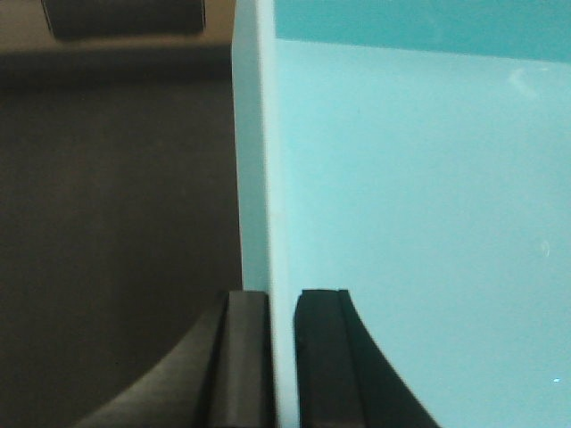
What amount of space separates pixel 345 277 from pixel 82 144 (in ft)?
1.903

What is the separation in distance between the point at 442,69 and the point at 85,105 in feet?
1.936

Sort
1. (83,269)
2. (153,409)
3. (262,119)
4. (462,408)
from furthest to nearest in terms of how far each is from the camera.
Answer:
(83,269)
(462,408)
(262,119)
(153,409)

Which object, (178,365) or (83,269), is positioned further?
(83,269)

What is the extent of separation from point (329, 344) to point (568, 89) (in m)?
0.233

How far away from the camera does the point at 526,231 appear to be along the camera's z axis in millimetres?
219

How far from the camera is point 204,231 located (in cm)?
61.2

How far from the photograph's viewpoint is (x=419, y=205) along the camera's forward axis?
203 millimetres

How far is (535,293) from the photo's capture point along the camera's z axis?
20.8cm

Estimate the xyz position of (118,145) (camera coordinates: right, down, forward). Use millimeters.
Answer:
(-231, -74, 653)

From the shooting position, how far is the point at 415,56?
22.3 centimetres

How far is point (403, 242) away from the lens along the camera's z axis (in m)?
0.193

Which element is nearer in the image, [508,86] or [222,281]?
[508,86]

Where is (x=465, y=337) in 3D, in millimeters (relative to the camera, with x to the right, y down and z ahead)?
(79, 59, 185)

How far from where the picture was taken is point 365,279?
7.15 inches

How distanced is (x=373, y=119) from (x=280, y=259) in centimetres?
12.2

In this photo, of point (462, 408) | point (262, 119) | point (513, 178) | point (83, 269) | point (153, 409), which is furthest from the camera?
point (83, 269)

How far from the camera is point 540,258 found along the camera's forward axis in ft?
0.712

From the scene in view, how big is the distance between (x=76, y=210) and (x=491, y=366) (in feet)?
1.783

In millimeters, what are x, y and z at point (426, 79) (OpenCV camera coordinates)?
(76, -58, 222)

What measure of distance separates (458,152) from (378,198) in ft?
0.175

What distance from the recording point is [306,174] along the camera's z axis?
0.210 metres

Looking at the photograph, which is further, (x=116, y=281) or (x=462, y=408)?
(x=116, y=281)
